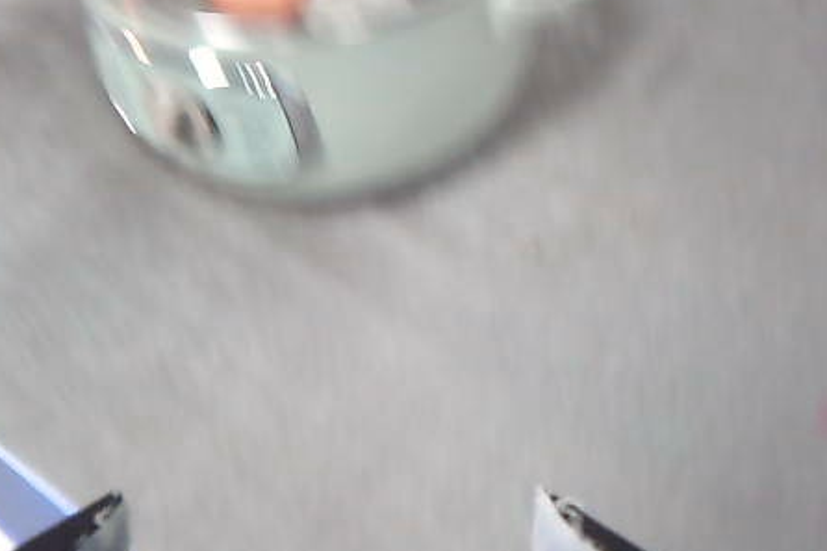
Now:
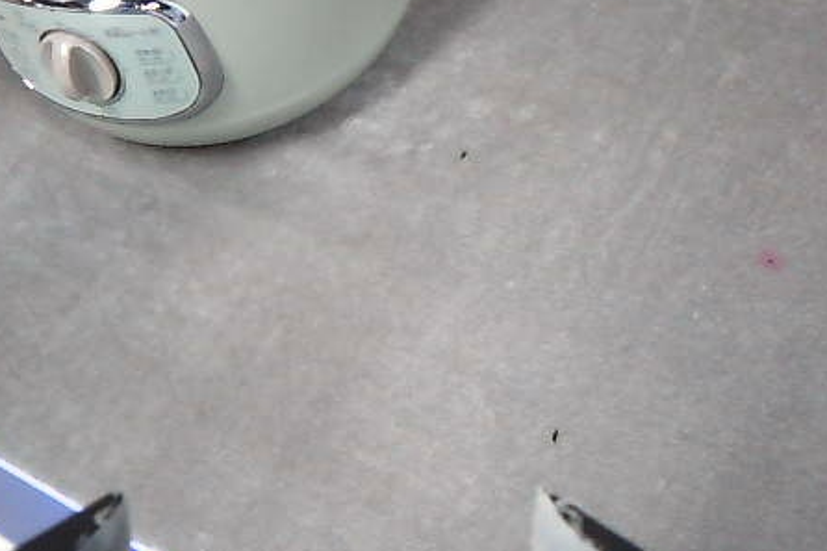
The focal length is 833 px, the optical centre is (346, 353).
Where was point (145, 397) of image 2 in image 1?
[189, 445]
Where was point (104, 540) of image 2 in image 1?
on the gripper
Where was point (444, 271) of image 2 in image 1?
[501, 371]
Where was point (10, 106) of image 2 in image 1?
[93, 114]
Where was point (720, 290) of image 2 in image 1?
[770, 444]
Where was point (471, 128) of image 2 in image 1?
[549, 228]
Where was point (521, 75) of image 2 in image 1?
[607, 181]
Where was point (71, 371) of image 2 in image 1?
[119, 404]
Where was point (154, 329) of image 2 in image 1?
[207, 376]
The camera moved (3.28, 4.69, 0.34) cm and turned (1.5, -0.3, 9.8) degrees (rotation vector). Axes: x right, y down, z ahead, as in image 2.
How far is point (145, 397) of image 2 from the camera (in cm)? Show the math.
Same point in image 1: (189, 445)
Lens distortion: small
Without the rotation = (189, 445) rotated by (-1.5, 0.3, -9.8) degrees = (213, 492)
Shift in y = 492 - 397 = 95 px
Pixels from centre = 492 - 353 = 139 px
Depth = (focal length * move down - pixels from centre * move ahead) / shift = (833 * 4.69 - 139 * 0.34) / 95 = (3906.77 - 47.26) / 95 = 3859.51 / 95 = 40.6 cm
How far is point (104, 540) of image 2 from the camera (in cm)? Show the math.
Same point in image 1: it moves with the camera, so can't triangulate
Depth ~ 11.4 cm
